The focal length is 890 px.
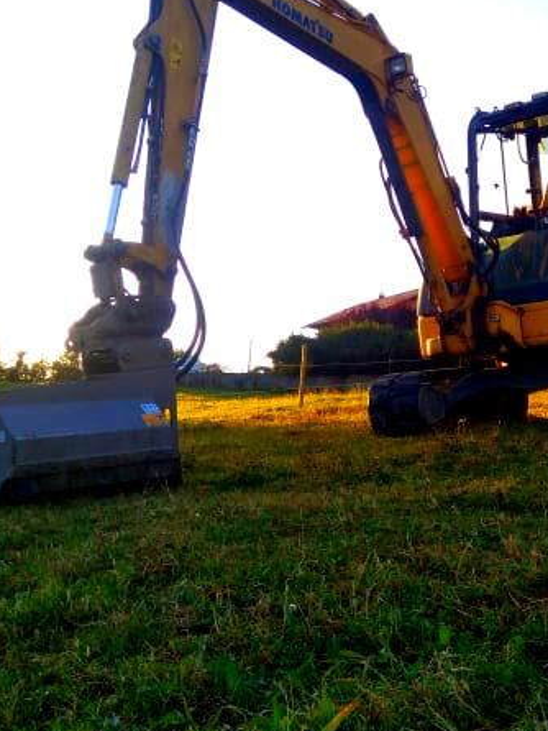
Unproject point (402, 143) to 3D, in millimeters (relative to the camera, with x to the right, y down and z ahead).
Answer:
(1412, -2432, 9533)

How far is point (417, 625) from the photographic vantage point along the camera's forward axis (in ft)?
9.68

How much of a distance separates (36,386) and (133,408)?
0.73 meters

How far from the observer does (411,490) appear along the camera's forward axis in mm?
5473

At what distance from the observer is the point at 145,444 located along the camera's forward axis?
6.78 metres

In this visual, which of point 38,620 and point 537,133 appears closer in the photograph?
point 38,620

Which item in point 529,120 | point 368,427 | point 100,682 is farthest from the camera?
point 368,427

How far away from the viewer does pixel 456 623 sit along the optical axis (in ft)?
9.76

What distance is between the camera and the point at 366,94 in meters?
9.50

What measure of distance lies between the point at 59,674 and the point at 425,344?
728 centimetres

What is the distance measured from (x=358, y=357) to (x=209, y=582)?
25.8 m

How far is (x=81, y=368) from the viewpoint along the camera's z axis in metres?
7.26

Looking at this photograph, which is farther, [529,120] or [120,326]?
[529,120]

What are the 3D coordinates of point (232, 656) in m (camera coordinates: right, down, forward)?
(-0.13, 0.92, 2.90)

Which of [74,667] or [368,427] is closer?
[74,667]

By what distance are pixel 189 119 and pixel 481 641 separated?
230 inches

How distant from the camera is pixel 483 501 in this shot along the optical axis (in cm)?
491

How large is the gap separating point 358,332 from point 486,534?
27.2m

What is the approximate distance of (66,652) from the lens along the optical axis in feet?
10.2

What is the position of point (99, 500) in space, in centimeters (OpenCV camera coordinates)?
(-123, 95, 649)

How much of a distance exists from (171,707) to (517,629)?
1.09 m

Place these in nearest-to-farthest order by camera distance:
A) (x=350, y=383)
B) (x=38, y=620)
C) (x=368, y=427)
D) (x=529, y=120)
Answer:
(x=38, y=620) → (x=529, y=120) → (x=368, y=427) → (x=350, y=383)

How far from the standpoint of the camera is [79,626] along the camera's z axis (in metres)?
3.40
